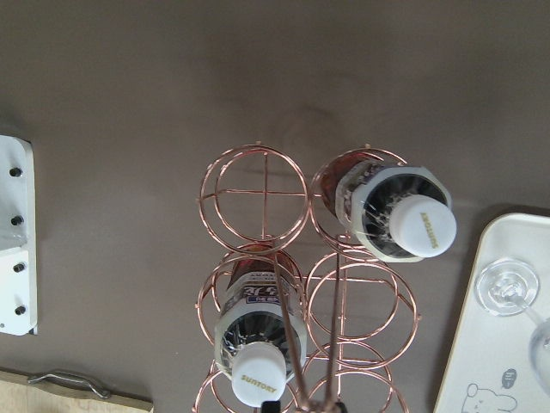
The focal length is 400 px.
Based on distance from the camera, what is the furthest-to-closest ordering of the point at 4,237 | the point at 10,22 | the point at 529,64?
1. the point at 4,237
2. the point at 10,22
3. the point at 529,64

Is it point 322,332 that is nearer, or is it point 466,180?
point 466,180

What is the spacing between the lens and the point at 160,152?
44.2cm

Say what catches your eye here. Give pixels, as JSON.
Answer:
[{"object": "copper wire basket", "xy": [265, 190]}]

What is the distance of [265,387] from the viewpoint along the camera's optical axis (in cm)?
23.1

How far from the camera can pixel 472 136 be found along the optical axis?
400mm

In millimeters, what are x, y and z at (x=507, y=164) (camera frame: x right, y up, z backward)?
(234, 45, -403)

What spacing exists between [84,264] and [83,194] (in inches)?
3.49

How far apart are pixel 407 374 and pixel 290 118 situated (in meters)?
0.33

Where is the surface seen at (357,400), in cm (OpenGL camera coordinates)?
(10.1, -23.4, -48.9)

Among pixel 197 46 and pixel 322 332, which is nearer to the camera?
pixel 197 46

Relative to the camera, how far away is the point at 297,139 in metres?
0.42

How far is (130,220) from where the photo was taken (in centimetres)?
46.6

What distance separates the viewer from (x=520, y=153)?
1.309ft

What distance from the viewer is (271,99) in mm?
414

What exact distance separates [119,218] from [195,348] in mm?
185

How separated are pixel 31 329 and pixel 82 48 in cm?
35.9

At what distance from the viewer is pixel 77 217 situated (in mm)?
472
